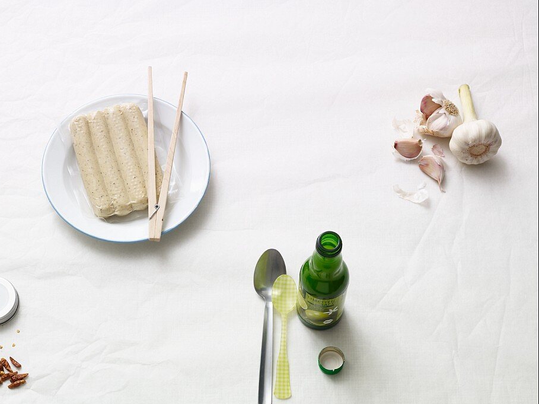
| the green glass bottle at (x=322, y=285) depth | 1.027 m |
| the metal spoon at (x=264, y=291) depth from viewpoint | 1.121 m |
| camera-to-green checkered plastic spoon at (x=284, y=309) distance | 1.113 m |
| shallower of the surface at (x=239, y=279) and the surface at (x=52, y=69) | the surface at (x=239, y=279) |
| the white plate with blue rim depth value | 1.169 m |
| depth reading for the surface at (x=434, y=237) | 1.158 m |
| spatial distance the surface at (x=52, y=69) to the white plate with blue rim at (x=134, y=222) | 0.294 m |
